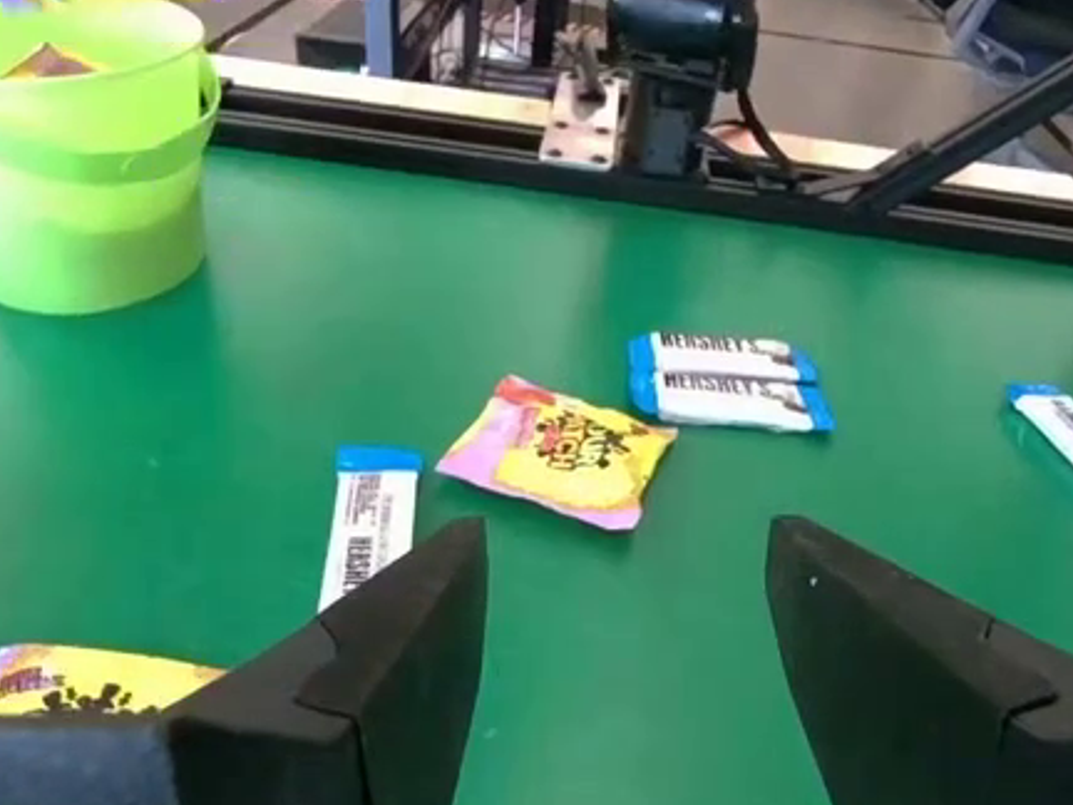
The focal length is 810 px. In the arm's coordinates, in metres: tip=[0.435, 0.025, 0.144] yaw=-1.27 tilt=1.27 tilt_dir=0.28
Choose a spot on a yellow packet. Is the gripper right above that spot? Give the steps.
Yellow packet: at (43, 679)
Going straight down, the gripper lands: below the image
Error right in the image ≈ -0.152 m
Error up in the image ≈ 0.062 m
Image right, in the arm's axes = (cos(yaw), sin(yaw)) = (cos(-1.27), sin(-1.27)) = (0.296, -0.955)
Image up, in the arm's axes = (-sin(yaw), cos(yaw)) = (0.955, 0.296)
Move = error right * image right + error up * image up = -0.152 * (0.296, -0.955) + 0.062 * (0.955, 0.296) = (0.014, 0.164) m
Goal = tip + move = (0.435, 0.025) + (0.014, 0.164) = (0.449, 0.189) m
Distance to move = sqrt(0.014^2 + 0.164^2) = 0.165 m
Lined up (within 0.02 m)? 0.165 >= 0.02, so no
